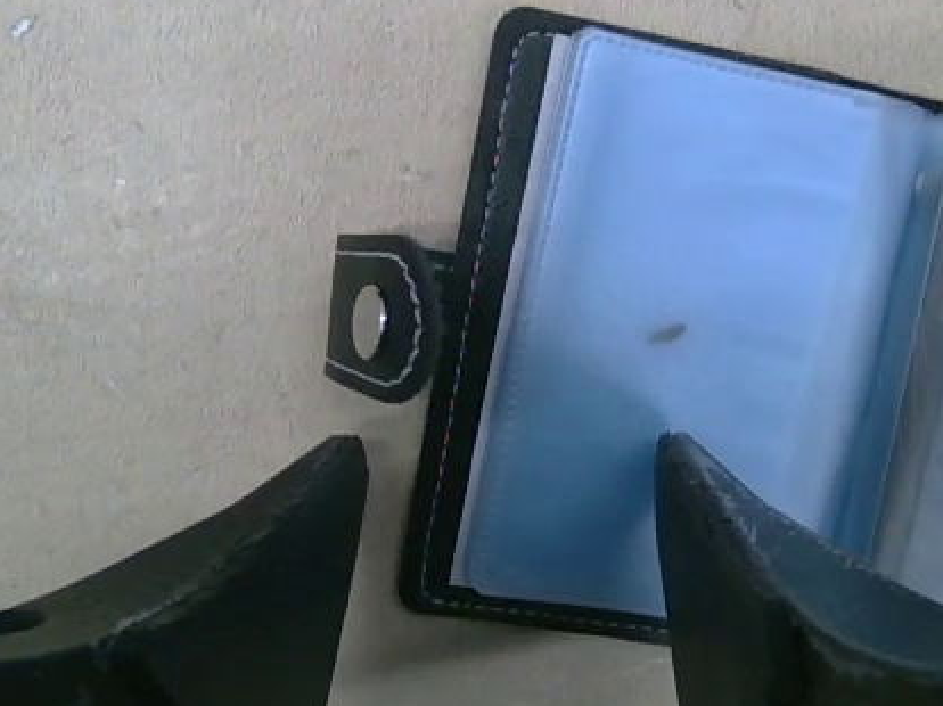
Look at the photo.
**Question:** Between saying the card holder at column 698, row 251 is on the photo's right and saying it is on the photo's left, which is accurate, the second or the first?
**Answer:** the first

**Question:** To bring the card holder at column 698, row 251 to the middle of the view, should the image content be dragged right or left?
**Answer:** left

